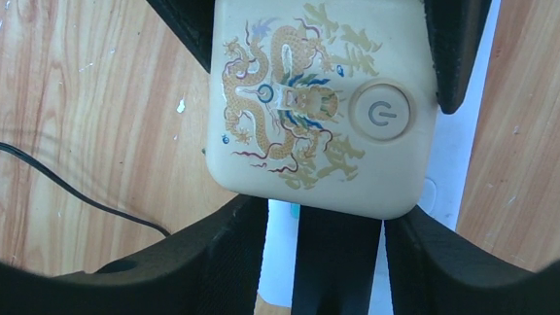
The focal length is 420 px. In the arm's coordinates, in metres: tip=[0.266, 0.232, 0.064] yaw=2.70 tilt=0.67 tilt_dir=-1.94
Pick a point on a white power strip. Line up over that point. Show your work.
White power strip: at (446, 172)
Spot straight below the gripper: (324, 190)
Gap right in the image ≈ 0.045 m
Gap up in the image ≈ 0.003 m
Image right, in the arm's axes = (cos(yaw), sin(yaw)) = (cos(2.70), sin(2.70)) = (-0.904, 0.427)
Image up, in the arm's axes = (-sin(yaw), cos(yaw)) = (-0.427, -0.904)
Move = gap right · image right + gap up · image up = 0.045 · (-0.904, 0.427) + 0.003 · (-0.427, -0.904) = (-0.042, 0.017) m
Goal = tip + move = (0.266, 0.232) + (-0.042, 0.017) = (0.224, 0.249) m
Length of the move = √((-0.042)² + 0.017²) = 0.045 m
Lined up before moving (within 0.02 m)? 0.045 ≥ 0.02, so no
